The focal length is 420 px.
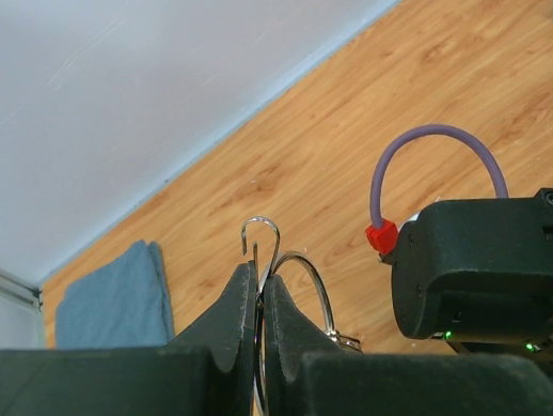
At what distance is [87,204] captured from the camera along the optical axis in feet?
2.360

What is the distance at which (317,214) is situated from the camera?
54.7 centimetres

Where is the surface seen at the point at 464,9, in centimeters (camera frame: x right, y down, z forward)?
(28.1, -29.6, 63.9)

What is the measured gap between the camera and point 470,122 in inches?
20.50

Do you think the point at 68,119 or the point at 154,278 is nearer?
the point at 154,278

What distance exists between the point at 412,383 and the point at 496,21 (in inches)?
27.20

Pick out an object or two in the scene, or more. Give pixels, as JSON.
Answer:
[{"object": "keyring", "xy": [318, 281]}]

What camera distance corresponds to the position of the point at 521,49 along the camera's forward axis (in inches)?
21.55

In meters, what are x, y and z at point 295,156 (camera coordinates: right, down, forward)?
(0.027, -0.076, 0.627)

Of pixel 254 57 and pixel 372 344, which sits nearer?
pixel 372 344

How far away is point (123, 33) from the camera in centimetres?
59.3

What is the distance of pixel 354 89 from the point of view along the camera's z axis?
2.132 ft

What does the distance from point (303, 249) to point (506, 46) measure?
378 mm

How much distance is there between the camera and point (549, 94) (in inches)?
19.41

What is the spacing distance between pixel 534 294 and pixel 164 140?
2.094 ft

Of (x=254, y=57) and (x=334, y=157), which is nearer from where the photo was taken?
(x=334, y=157)

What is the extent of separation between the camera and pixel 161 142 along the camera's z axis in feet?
2.346

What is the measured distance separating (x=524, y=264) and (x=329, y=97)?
0.540 meters
